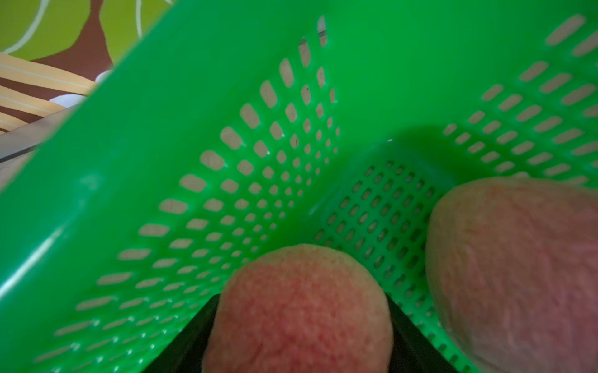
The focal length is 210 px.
to point at the green leaf at (x=53, y=16) how must the gripper move in left right and up down
Use inches. Leave out the unit. Use signs: + is right and up. -6.1, 4.7
how far do the fingers have to go forward to get to the green leaf at (x=53, y=16)
Use inches. Leave out the unit. 3.9
